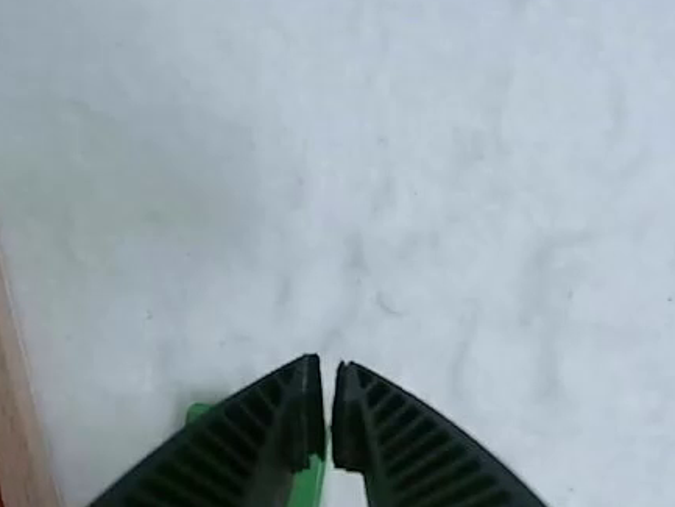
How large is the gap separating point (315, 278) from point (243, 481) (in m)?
0.079

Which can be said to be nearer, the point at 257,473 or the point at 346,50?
the point at 257,473

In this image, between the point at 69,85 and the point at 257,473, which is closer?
the point at 257,473

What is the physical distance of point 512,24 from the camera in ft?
0.531

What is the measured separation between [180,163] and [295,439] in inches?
3.24

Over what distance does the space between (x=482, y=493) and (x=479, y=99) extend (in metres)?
0.100

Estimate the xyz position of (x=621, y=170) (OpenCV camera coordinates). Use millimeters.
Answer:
(66, -19, 163)

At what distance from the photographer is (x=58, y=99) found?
0.570 feet

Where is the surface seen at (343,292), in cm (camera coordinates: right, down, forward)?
(0.2, 1.0, 17.3)

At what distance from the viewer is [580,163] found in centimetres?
16.4

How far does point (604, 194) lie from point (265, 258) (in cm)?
8.2

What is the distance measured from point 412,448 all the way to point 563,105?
0.095 meters

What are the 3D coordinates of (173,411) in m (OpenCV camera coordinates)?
(-0.042, 0.041, 0.181)

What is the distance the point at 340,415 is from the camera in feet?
0.402

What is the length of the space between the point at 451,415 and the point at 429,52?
0.088 meters

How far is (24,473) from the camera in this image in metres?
0.178

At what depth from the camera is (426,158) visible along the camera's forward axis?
167 mm

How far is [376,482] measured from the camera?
0.099 meters

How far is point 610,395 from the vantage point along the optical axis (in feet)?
0.556

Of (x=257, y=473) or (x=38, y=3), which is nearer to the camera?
(x=257, y=473)

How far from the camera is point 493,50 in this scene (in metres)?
0.163
